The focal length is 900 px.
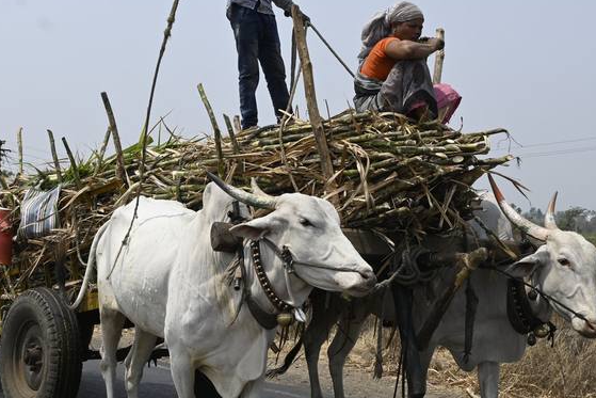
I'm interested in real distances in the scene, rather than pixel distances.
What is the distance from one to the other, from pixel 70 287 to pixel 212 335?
81.4 inches

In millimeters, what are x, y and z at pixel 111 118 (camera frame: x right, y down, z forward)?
(-1272, -545, 6056)

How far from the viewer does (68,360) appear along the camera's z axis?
228 inches

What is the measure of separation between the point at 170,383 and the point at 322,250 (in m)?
4.36

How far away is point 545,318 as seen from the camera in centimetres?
542

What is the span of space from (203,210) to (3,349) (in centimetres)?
235

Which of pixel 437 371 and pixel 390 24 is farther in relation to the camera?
pixel 437 371

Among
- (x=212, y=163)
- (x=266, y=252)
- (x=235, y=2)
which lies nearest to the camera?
(x=266, y=252)

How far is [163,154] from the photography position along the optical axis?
20.2ft

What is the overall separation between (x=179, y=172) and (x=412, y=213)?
159 cm

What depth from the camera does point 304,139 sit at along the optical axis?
5363mm

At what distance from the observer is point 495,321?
5.63 metres

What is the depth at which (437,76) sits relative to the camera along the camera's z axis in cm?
660

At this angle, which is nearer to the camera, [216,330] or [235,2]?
[216,330]

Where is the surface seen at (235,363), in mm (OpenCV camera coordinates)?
(-320, 833, 4560)

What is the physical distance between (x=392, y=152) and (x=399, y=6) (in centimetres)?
146

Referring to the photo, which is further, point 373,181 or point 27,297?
point 27,297

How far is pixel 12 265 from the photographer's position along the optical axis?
6716 mm

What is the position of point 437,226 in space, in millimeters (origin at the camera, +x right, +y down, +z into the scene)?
(836, 166, 5422)

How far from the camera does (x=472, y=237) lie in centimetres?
549

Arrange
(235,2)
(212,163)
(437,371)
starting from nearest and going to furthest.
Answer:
(212,163), (235,2), (437,371)

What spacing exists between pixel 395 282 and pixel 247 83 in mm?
2575

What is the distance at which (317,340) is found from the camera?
251 inches
